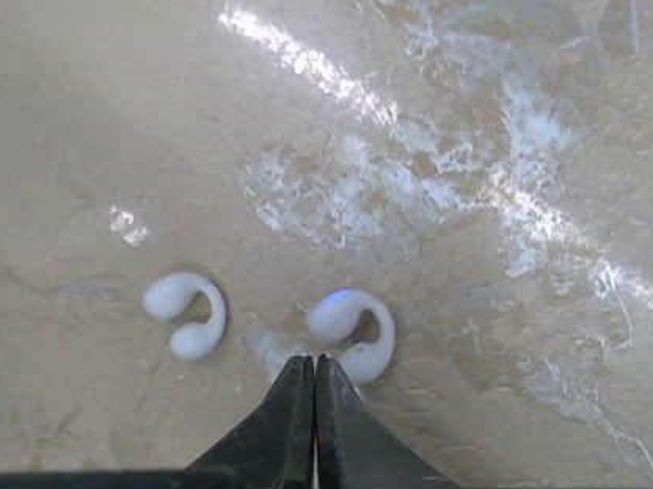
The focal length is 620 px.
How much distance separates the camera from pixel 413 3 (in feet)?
0.62

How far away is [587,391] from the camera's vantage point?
172mm

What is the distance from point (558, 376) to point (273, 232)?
94mm

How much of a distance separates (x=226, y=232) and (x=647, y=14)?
135 mm

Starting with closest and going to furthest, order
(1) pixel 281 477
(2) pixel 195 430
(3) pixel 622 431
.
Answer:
(1) pixel 281 477, (3) pixel 622 431, (2) pixel 195 430

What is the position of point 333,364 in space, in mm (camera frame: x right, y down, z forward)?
(1, 26, 133)

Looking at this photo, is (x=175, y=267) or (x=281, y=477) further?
(x=175, y=267)

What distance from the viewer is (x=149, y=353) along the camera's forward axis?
202 mm

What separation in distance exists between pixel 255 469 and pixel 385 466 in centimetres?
1.7

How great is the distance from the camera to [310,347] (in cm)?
19.0

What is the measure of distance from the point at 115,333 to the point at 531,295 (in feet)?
0.44

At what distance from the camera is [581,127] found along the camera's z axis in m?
0.17

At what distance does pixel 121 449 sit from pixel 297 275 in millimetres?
86

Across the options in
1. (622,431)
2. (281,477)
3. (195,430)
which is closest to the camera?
(281,477)

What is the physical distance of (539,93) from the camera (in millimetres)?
178

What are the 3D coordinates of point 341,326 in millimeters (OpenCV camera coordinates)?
(4, 25, 184)

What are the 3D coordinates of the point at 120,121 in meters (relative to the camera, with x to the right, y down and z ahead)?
(-0.069, -0.041, 0.208)

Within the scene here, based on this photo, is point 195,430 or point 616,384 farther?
point 195,430

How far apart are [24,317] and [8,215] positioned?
0.119ft

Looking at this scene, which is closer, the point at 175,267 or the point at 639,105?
the point at 639,105

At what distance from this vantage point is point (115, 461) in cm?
20.4

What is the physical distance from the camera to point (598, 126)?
0.17 m

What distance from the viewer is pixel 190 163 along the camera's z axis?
0.20m
